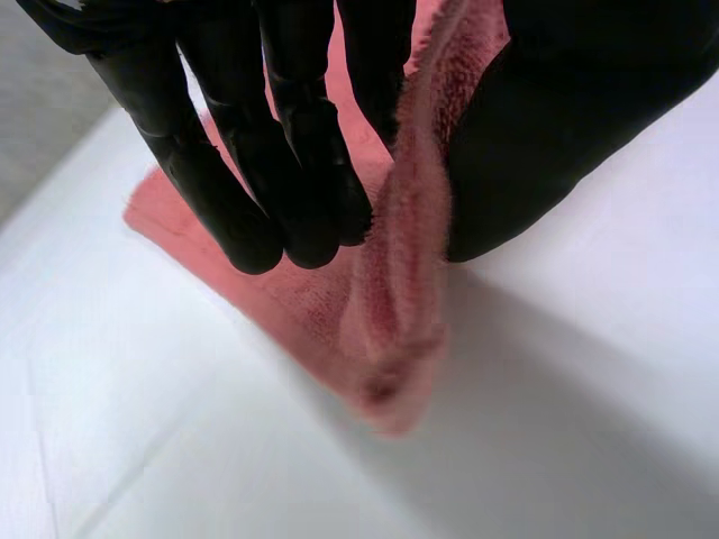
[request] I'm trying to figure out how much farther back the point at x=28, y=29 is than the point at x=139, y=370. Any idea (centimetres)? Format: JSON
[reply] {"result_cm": 24.9}
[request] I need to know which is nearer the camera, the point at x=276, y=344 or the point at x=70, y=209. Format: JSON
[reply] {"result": "point at x=276, y=344"}
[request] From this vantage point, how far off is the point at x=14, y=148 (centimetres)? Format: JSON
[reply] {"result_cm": 54.6}
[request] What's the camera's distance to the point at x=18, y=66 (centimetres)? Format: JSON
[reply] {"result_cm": 51.4}
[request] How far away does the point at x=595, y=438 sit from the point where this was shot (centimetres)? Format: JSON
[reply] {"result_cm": 13.0}
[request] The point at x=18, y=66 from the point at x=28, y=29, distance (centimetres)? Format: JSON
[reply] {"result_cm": 4.4}
